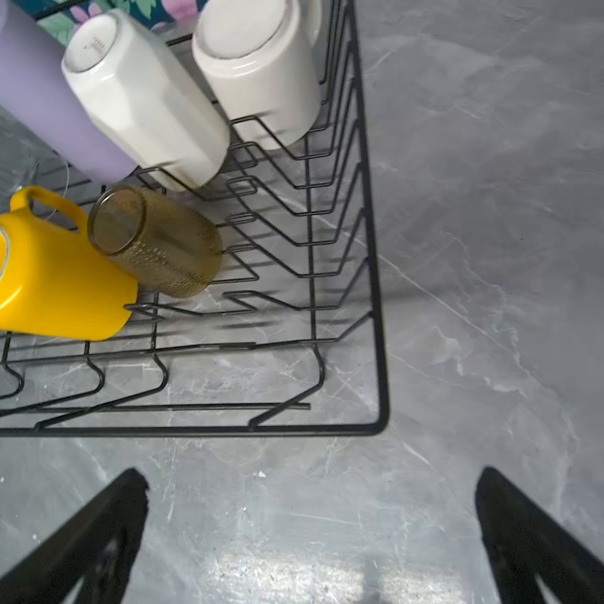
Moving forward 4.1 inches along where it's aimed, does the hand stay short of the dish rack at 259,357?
Yes
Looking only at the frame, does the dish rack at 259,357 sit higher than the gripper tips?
Yes.
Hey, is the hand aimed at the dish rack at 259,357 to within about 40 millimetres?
No
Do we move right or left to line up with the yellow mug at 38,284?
Left!
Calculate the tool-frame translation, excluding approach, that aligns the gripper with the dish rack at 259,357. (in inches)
Shift 1.5 inches to the left and 3.5 inches down.
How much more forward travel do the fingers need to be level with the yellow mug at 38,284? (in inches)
It's 5.7 inches.
